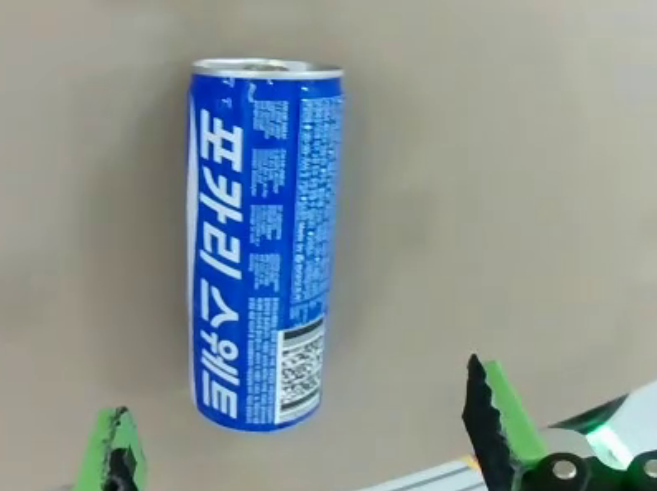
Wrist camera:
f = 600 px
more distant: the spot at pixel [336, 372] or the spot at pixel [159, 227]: the spot at pixel [336, 372]
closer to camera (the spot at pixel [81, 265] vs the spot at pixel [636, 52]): the spot at pixel [81, 265]
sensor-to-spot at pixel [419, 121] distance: 24 centimetres
